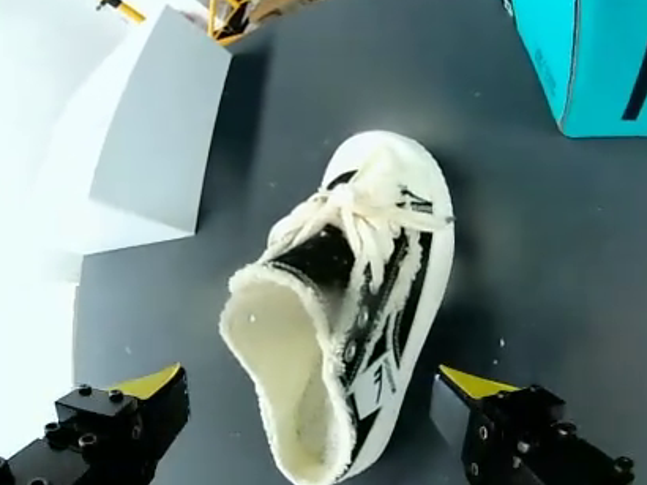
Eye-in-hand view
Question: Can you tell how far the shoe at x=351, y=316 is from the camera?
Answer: Approx. 152 mm.

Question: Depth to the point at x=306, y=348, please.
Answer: Approx. 217 mm.

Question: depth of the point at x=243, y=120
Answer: Approx. 380 mm.

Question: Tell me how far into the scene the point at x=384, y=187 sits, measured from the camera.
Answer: Approx. 187 mm.

